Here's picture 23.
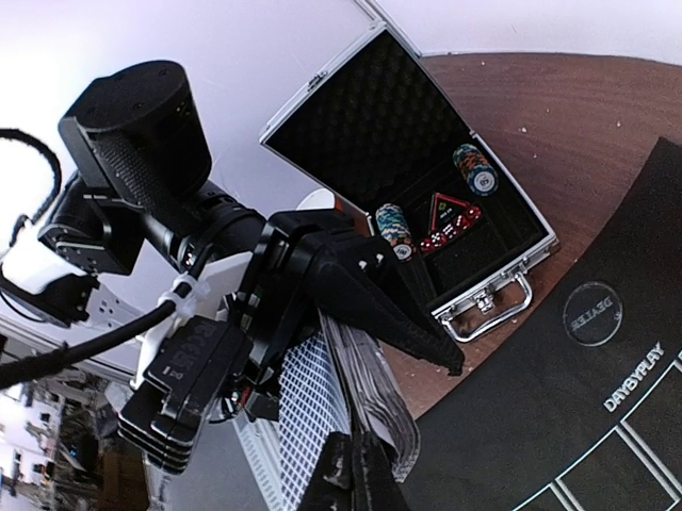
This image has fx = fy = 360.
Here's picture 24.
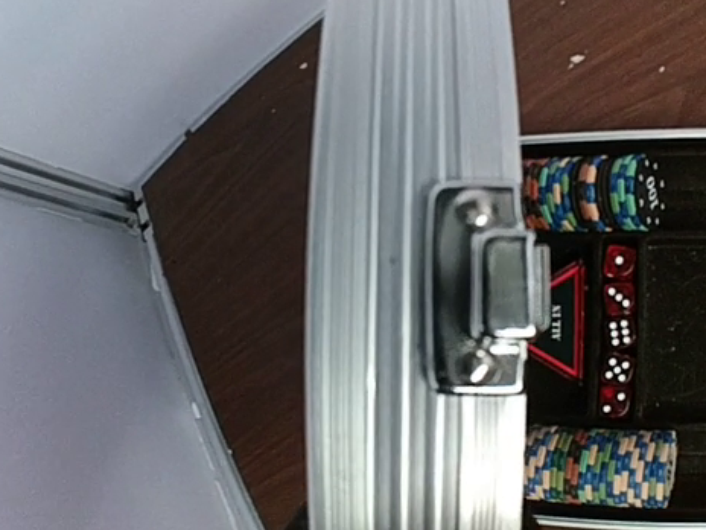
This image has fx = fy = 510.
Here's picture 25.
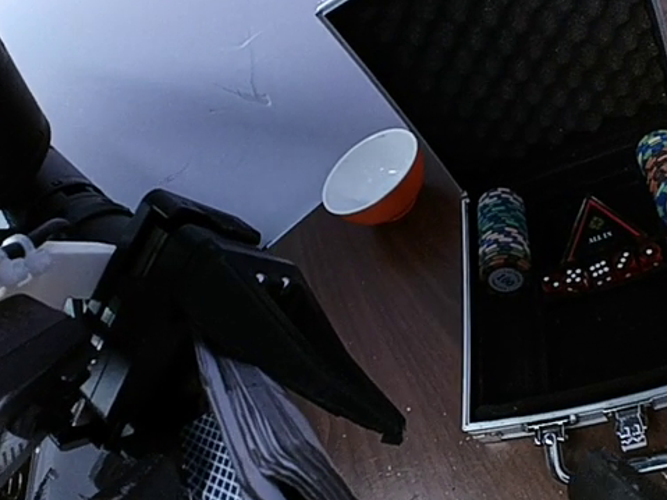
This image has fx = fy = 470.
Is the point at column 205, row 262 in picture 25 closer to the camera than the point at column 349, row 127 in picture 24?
No
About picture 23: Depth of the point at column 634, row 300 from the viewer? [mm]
259 mm
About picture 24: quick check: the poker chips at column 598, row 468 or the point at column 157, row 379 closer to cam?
The poker chips at column 598, row 468
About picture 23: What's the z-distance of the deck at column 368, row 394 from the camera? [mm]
117 mm
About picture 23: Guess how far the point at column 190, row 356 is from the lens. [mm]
103 mm
